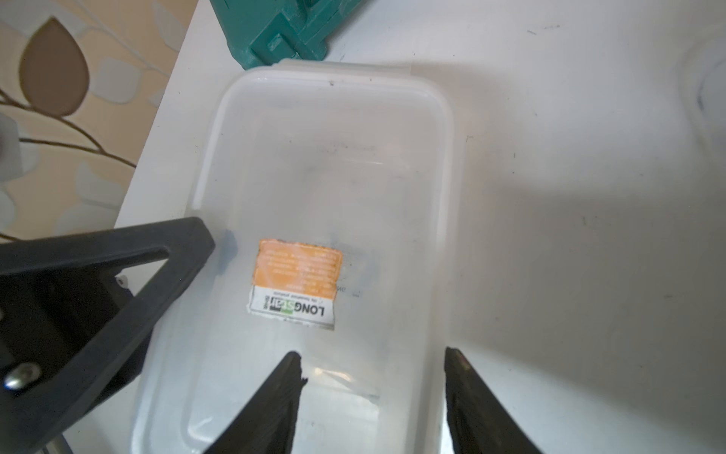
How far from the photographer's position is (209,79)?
13.27 inches

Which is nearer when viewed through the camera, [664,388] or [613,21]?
[664,388]

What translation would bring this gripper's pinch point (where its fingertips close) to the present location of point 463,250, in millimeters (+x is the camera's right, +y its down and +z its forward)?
(61, -34, 68)

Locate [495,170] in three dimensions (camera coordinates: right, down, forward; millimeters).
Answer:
(83, -32, 166)

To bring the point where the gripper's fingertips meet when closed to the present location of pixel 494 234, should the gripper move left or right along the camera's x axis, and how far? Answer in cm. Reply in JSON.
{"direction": "right", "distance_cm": 7.8}

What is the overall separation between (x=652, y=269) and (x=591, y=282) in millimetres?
26

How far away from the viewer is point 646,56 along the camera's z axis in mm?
147

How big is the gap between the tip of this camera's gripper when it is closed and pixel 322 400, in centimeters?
10.8

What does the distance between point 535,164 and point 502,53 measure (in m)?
0.083

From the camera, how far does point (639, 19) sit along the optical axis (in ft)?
0.500

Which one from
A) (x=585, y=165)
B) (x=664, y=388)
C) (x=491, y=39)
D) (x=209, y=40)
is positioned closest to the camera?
(x=664, y=388)

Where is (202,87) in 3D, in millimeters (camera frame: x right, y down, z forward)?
(-221, -168, 338)

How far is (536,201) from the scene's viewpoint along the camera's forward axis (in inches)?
6.03

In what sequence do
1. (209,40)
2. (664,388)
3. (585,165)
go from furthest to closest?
(209,40), (585,165), (664,388)

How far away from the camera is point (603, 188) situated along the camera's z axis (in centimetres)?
14.2

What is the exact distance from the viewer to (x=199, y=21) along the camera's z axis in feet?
1.273

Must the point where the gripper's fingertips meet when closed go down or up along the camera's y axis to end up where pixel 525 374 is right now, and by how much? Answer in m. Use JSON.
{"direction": "down", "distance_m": 0.026}

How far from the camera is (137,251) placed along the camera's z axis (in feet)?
0.391

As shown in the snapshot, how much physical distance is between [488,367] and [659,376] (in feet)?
0.240

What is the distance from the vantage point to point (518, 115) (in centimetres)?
16.7

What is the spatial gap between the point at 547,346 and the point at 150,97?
0.594m

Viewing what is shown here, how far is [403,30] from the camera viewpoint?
0.720ft

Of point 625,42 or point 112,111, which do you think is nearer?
point 625,42

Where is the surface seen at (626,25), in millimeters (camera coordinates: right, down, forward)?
(158, -113, 155)

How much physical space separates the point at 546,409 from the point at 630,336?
53 mm

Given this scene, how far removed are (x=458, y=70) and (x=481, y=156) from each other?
0.068m

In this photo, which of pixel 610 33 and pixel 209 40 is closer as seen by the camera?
pixel 610 33
